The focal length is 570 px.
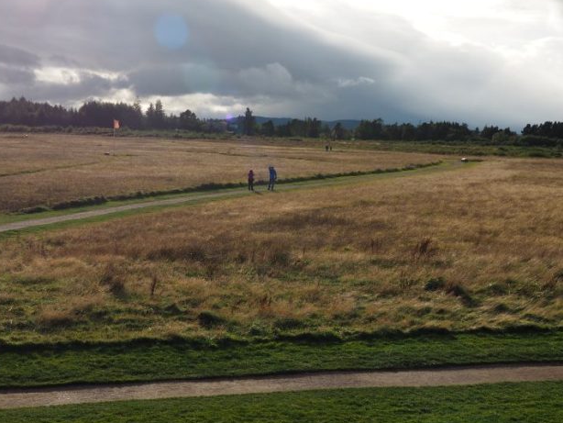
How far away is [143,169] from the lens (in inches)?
2825

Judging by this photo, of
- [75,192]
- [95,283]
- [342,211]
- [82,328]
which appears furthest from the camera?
[75,192]

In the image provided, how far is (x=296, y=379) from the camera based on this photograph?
45.7ft

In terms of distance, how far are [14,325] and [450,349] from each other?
12686 millimetres

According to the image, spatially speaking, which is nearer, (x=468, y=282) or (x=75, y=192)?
(x=468, y=282)

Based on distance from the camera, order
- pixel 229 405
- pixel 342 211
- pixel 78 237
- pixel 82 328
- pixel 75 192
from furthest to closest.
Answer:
pixel 75 192, pixel 342 211, pixel 78 237, pixel 82 328, pixel 229 405

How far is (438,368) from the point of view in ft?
47.7

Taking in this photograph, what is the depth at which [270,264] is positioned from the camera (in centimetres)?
2440

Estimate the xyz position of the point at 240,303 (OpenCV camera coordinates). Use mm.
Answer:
(-1375, 3101, 19443)

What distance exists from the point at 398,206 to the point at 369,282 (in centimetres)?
2178

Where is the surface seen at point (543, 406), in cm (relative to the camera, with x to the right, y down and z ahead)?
(563, 420, 1223)

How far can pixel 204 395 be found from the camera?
13193 mm

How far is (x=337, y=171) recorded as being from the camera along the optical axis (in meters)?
76.8

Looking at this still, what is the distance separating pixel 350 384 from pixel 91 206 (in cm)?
3438

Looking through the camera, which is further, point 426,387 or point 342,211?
point 342,211

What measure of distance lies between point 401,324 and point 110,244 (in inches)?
636

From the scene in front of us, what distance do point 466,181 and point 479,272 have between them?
44363 mm

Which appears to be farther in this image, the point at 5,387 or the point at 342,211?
the point at 342,211

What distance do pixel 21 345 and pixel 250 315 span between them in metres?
6.52

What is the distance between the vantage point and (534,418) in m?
11.7

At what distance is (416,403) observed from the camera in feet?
41.0

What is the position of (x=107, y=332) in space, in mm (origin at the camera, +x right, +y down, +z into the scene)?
(-5022, 3497, 16776)

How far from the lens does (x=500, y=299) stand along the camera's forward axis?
768 inches
